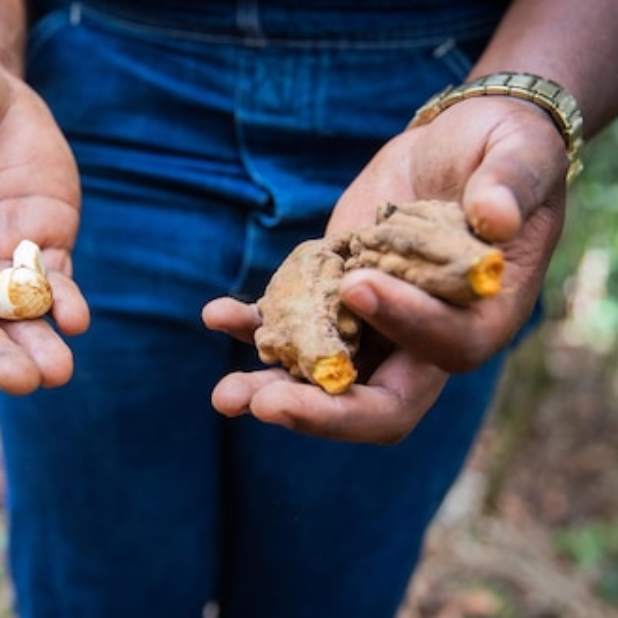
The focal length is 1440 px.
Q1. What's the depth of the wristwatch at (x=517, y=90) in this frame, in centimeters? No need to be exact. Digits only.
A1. 65

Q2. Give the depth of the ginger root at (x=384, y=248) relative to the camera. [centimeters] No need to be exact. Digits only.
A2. 63

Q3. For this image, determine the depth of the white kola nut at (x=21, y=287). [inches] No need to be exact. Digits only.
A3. 26

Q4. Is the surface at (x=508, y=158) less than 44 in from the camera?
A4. yes

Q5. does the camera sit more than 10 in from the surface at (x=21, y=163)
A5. yes

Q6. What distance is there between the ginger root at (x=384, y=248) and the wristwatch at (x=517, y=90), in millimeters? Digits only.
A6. 95

